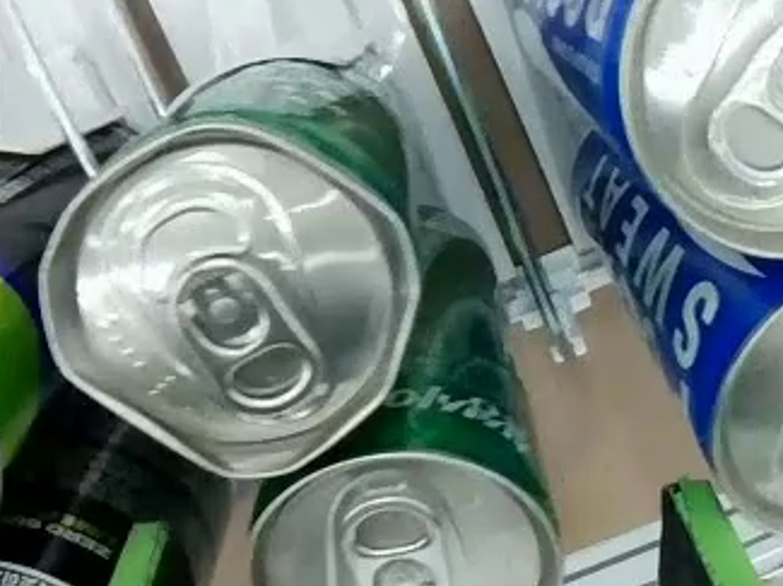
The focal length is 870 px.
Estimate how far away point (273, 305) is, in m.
0.11
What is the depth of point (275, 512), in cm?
12.6
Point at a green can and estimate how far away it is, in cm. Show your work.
Pixel: (230, 280)
Edges: (140, 140), (378, 403)
Span in pixels = √((378 - 140)² + (403 - 140)²) = 355 px
Physical span ≈ 4.8 cm
Depth = focal length · physical span / span in pixels = 870 · 4.8 / 355 = 11.8 cm
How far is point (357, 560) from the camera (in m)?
0.13
